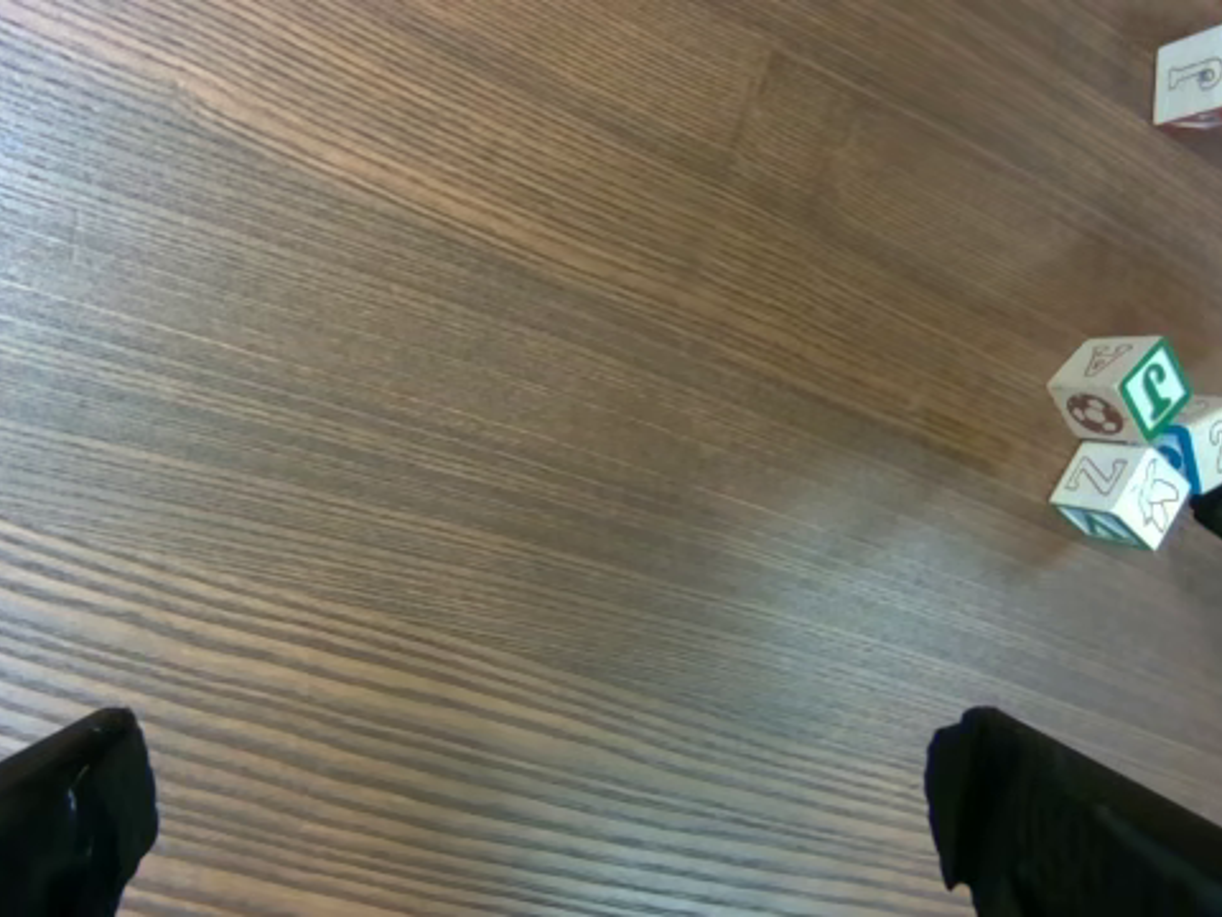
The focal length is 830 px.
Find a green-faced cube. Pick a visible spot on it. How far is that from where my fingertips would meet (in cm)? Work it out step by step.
Where the fingertips would meet: pixel (544, 752), depth ~ 9.5 cm
Green-faced cube: pixel (1121, 492), depth ~ 30.9 cm
Forward = object depth - fingertip depth = 30.9 - 9.5 = 21.4 cm
Right of the fingertips ~ 21.6 cm
Down from the fingertips ~ -2.1 cm
Distance = sqrt(forward**2 + right**2 + down**2) = sqrt(21.4**2 + 21.6**2 + (-2.1)**2) = 30.5 cm
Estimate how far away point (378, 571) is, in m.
0.256
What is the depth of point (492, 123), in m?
0.253
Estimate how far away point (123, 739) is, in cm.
9.0
